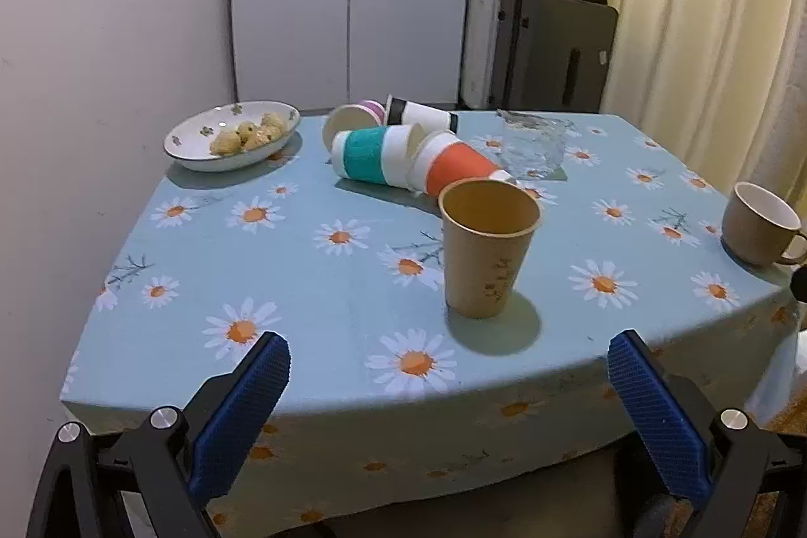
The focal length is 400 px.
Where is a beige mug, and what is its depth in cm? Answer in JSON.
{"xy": [762, 226], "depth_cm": 33.7}
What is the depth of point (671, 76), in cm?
107.3
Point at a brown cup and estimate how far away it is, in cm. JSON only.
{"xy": [490, 220], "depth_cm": 29.9}
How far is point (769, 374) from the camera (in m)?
0.392
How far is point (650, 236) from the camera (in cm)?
40.8
